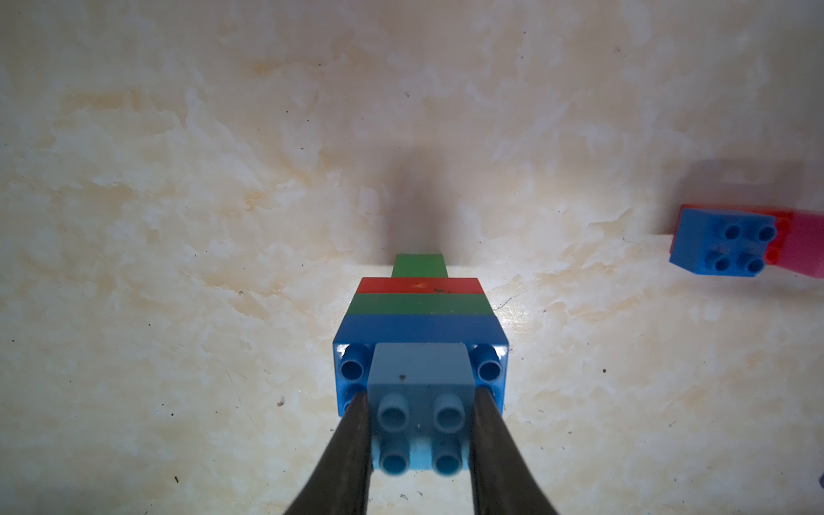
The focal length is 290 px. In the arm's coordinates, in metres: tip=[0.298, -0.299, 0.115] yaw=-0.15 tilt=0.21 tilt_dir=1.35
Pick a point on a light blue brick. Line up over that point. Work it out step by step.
Light blue brick: pixel (421, 374)
Going straight down, the gripper lands at: (414, 412)
Gap right in the image ≈ 0.002 m
Gap up in the image ≈ 0.018 m
Image right, in the arm's axes = (cos(yaw), sin(yaw)) = (cos(-0.15), sin(-0.15)) = (0.989, -0.149)
Image up, in the arm's axes = (-sin(yaw), cos(yaw)) = (0.149, 0.989)
Move = gap right × image right + gap up × image up = 0.002 × (0.989, -0.149) + 0.018 × (0.149, 0.989) = (0.005, 0.018) m
Target = tip + move = (0.298, -0.299) + (0.005, 0.018) = (0.303, -0.281) m
Length of the move = √(0.005² + 0.018²) = 0.019 m
Already lined up (within 0.02 m)? 0.019 < 0.02, so yes
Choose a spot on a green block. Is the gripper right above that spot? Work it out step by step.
Green block: pixel (421, 307)
Going straight down, the gripper lands at: (414, 412)
Gap right in the image ≈ 0.003 m
Gap up in the image ≈ 0.019 m
Image right, in the arm's axes = (cos(yaw), sin(yaw)) = (cos(-0.15), sin(-0.15)) = (0.989, -0.149)
Image up, in the arm's axes = (-sin(yaw), cos(yaw)) = (0.149, 0.989)
Move = gap right × image right + gap up × image up = 0.003 × (0.989, -0.149) + 0.019 × (0.149, 0.989) = (0.006, 0.018) m
Target = tip + move = (0.298, -0.299) + (0.006, 0.018) = (0.304, -0.281) m
Length of the move = √(0.006² + 0.018²) = 0.019 m
Lined up (within 0.02 m)? 0.019 < 0.02, so yes
